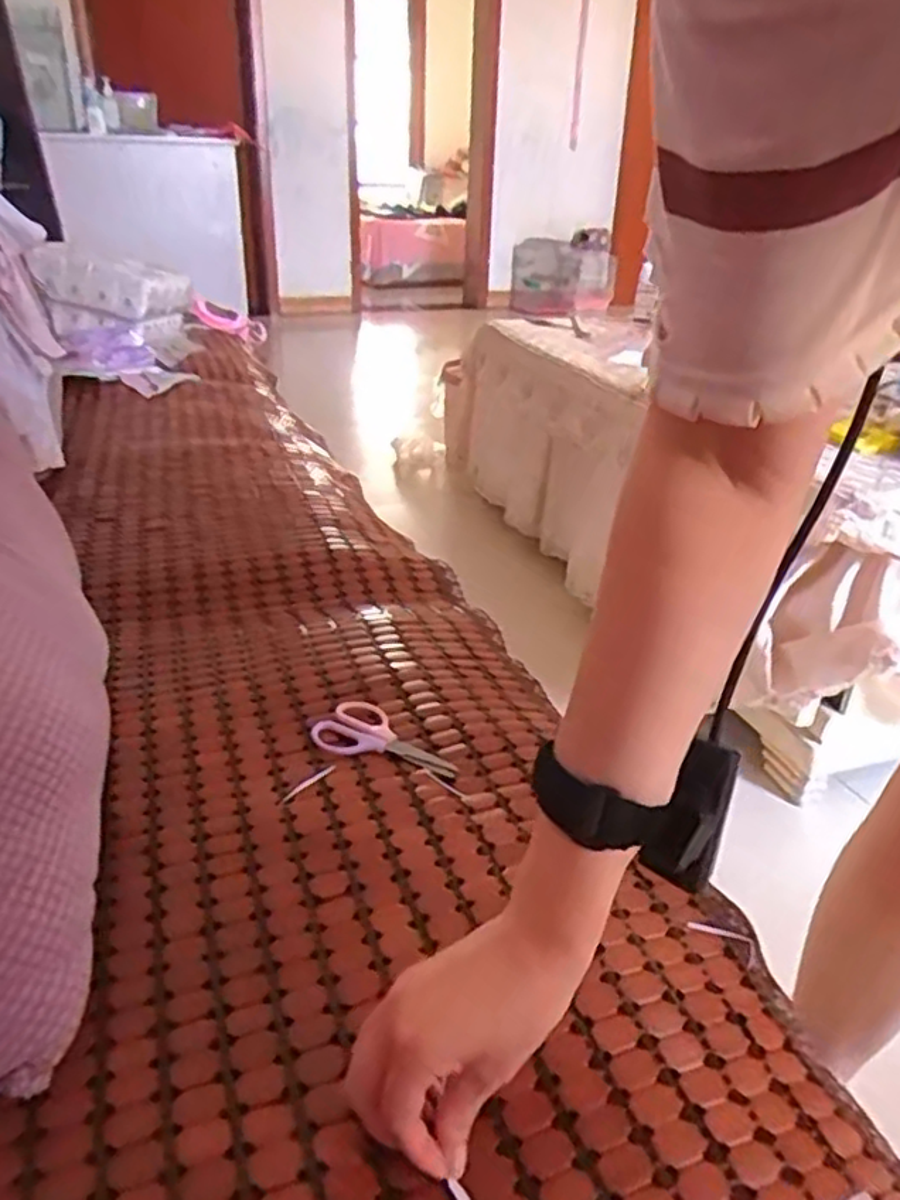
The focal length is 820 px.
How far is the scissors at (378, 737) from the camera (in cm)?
61.6
